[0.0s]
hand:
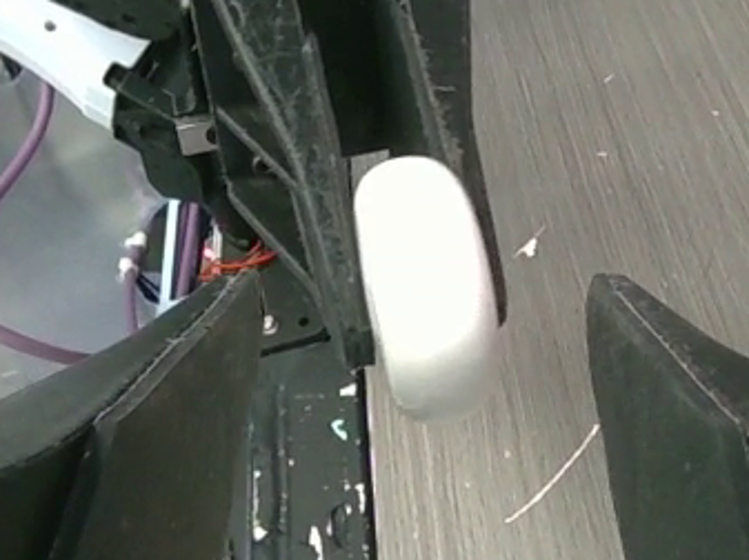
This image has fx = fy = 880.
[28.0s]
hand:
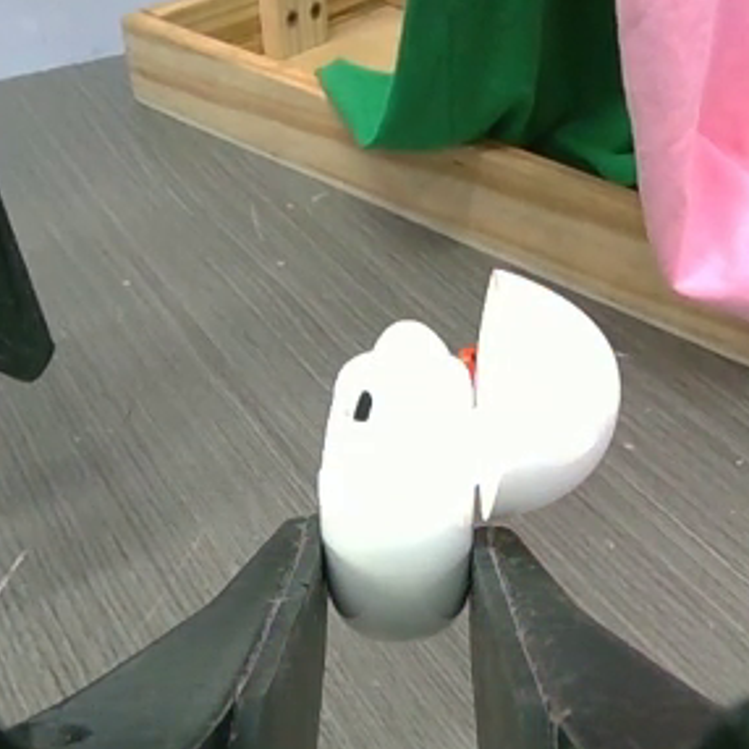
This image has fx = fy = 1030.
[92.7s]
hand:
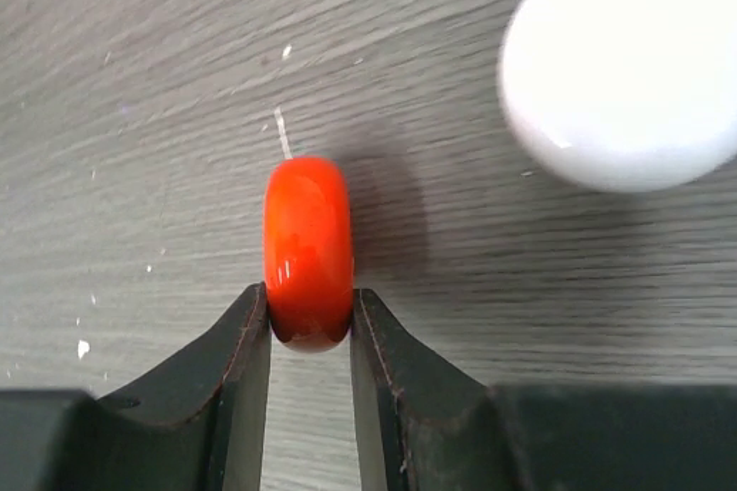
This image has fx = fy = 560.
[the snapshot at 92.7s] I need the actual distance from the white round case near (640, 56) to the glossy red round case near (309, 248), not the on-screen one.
~2.8in
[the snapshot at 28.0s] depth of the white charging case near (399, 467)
The camera is 5.1in from the white charging case near (399, 467).
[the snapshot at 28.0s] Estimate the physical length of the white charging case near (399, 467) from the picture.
Maybe 1.9in.
